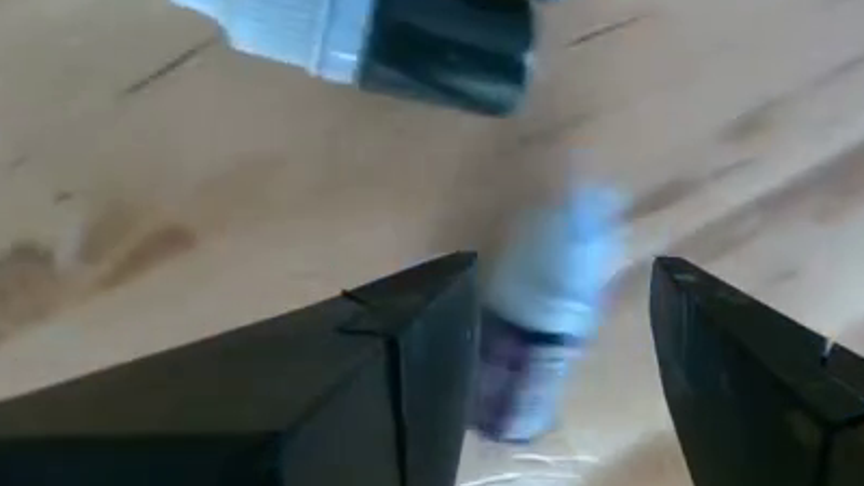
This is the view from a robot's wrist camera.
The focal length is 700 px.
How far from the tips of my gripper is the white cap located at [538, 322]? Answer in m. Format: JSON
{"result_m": 0.016}
